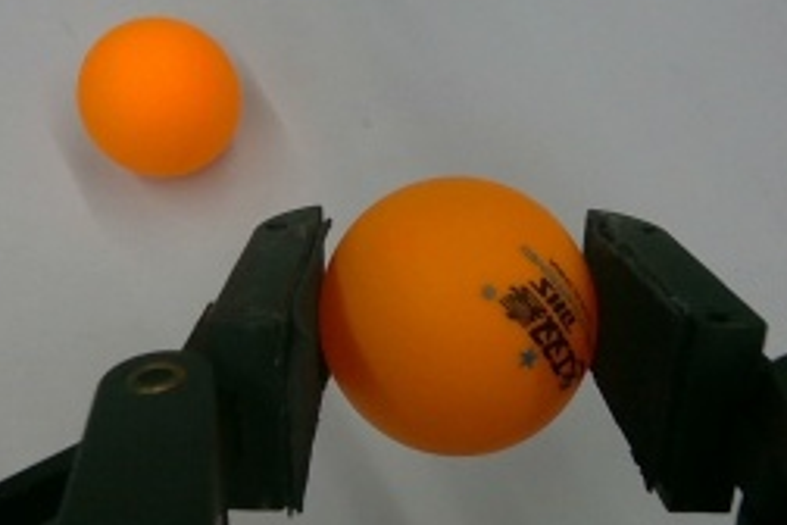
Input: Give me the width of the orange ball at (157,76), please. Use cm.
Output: 3.7 cm
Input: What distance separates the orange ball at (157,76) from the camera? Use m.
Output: 0.156 m
